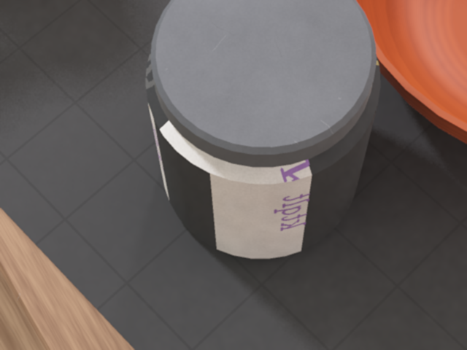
The z-distance from the camera to point column 358, row 94 is 0.362 m.
Of point column 174, row 28 and point column 370, row 221, the camera is closer to point column 174, row 28.
From the viewpoint of this photo, the jar located at column 262, row 117 is 0.359 m away.
